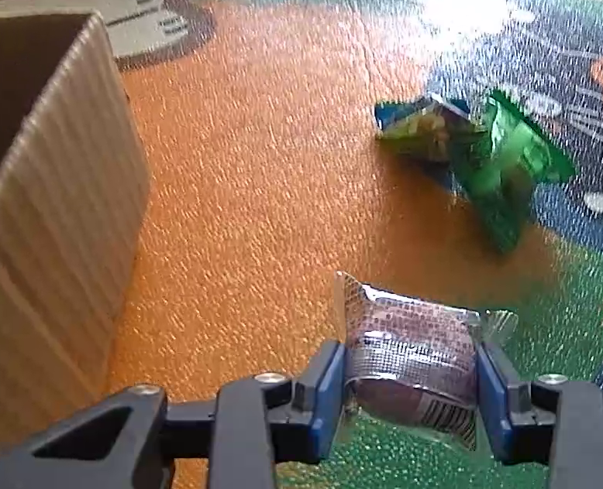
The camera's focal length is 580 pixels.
Prompt: Tell me how far into the scene the open cardboard box at (32,179) sits, measured from the camera.
Response: 12.8 centimetres.

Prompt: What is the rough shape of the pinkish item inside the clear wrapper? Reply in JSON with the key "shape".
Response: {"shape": "rounded"}

Prompt: Where along the depth axis is the colourful cartoon mat at (280,133), counting from the camera?
Response: 28.0 centimetres.

Prompt: please estimate depth for the spot at pixel (105,199)
Response: 16.9 centimetres.

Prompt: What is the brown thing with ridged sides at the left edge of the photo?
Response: A cardboard box

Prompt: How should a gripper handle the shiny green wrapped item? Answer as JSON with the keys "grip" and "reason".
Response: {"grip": "close gently around the filled middle part", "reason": "the thin wrapper could tear and the contents could be crushed"}

